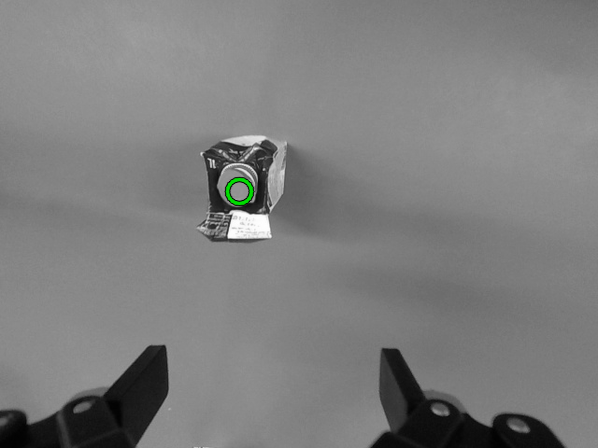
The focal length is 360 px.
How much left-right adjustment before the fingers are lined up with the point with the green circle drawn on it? 3.9 centimeters to the left
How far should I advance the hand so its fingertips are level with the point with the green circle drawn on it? 14.4 centimeters
